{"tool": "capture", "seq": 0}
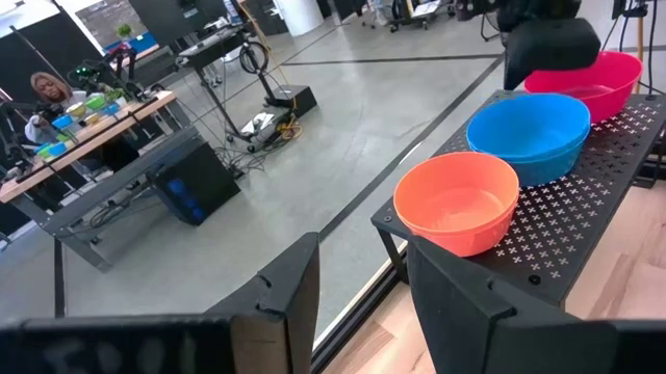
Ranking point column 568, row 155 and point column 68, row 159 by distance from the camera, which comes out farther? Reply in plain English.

Point column 68, row 159 is further away.

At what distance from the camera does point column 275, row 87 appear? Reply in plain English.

Looks like 3.74 m.

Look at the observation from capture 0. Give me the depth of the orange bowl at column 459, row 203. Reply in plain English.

It's about 0.37 m away.

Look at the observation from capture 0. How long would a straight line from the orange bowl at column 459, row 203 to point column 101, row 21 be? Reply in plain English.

About 4.71 m.

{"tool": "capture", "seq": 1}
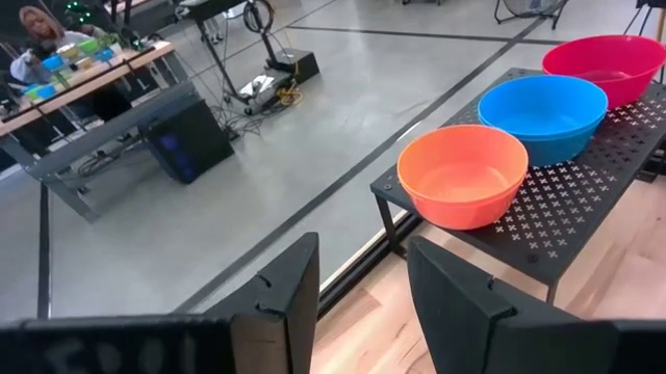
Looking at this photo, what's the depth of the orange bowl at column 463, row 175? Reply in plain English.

Around 0.36 m.

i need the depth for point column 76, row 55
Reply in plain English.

I'd estimate 2.31 m.

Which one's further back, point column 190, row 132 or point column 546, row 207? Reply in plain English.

Point column 190, row 132 is the farther one.

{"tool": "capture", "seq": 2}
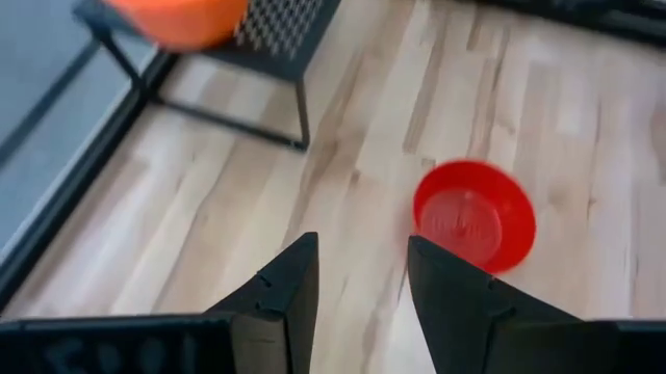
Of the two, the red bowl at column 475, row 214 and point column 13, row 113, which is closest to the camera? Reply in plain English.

The red bowl at column 475, row 214 is closer to the camera.

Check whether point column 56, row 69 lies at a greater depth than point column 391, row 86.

Yes.

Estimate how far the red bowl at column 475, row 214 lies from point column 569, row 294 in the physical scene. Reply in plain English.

Around 0.12 m, point to point.

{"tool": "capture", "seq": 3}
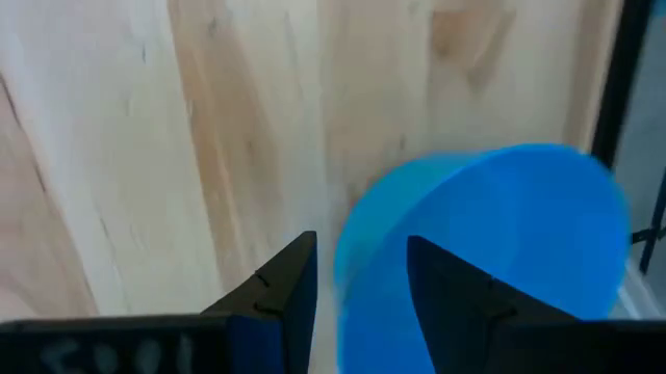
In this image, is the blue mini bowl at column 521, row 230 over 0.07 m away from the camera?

Yes.

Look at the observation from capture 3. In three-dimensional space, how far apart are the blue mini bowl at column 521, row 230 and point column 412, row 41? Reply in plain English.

roughly 0.09 m

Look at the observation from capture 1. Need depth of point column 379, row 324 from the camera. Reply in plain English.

Somewhere near 0.42 m.

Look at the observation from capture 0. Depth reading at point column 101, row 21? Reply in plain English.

Roughly 3.70 m from the viewpoint.

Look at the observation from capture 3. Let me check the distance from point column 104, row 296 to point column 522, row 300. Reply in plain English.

approx 0.14 m

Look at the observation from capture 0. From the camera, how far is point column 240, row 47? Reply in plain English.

It's about 2.94 m away.

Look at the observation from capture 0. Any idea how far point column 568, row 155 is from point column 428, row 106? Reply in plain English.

My estimate is 2.44 m.

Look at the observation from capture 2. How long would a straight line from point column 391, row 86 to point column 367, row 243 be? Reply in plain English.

It comes to 0.21 m.

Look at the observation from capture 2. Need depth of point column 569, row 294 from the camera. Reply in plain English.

Estimated at 0.34 m.

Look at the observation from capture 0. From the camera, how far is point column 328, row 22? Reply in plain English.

5.80 m from the camera.

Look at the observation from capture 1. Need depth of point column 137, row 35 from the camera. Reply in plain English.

Roughly 2.54 m from the viewpoint.

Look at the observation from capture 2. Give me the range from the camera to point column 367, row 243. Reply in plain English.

About 0.35 m.

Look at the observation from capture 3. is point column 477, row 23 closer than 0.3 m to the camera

Yes.

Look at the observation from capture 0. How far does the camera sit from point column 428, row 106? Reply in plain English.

Depth: 2.63 m.

